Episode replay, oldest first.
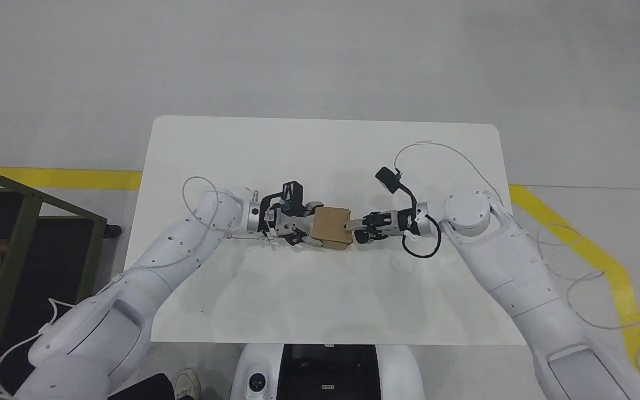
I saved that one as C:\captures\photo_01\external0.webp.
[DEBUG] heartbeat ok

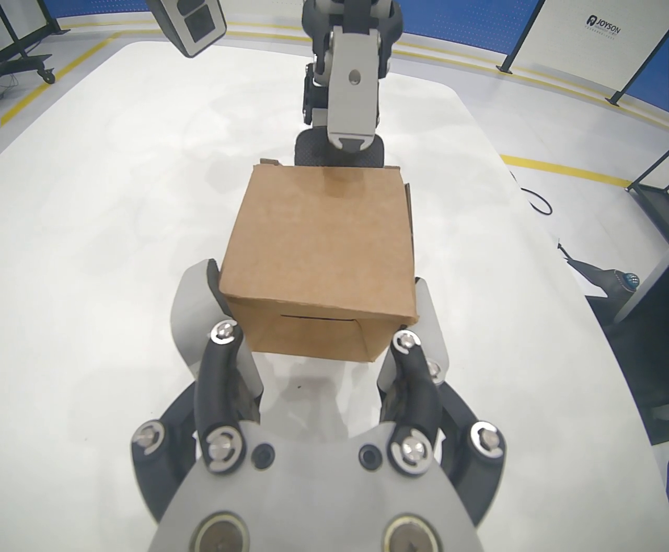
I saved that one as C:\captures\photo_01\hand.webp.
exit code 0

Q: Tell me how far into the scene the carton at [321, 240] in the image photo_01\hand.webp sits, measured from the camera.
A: I'd say 10.8cm.
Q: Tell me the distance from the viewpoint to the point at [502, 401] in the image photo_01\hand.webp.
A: The point at [502, 401] in the image photo_01\hand.webp sits about 16.3cm away.
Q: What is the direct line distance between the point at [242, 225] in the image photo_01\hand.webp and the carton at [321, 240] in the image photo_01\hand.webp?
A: I get 3.6cm.
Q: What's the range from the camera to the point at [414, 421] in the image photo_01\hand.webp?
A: I'd say 6.5cm.
